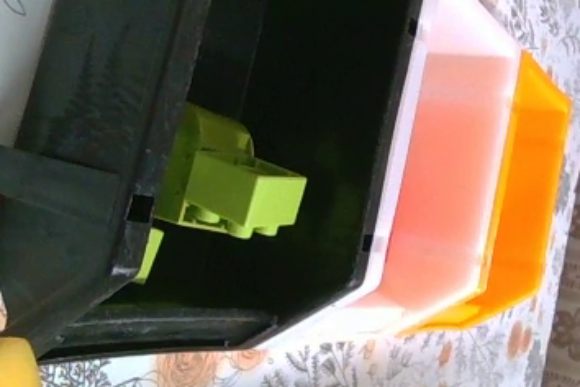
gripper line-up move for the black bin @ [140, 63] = left: 2.2 in, up: 0.5 in
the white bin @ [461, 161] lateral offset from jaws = right: 2.6 in
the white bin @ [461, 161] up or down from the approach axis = down
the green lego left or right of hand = left
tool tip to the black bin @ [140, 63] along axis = 3.7 in
